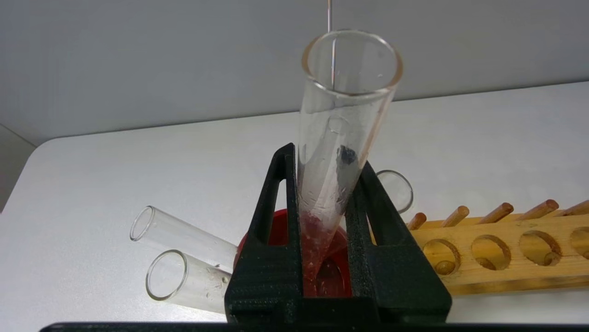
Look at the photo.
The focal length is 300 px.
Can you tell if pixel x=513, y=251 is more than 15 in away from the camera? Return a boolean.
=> False
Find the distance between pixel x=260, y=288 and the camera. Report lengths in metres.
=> About 0.072 m.
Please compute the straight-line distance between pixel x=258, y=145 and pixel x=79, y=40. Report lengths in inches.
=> ~7.8 in
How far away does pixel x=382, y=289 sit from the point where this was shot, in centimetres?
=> 6.9 cm from the camera.
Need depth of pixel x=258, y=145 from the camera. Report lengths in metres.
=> Roughly 0.348 m from the viewpoint.
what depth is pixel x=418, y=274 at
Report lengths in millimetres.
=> It's about 72 mm away.
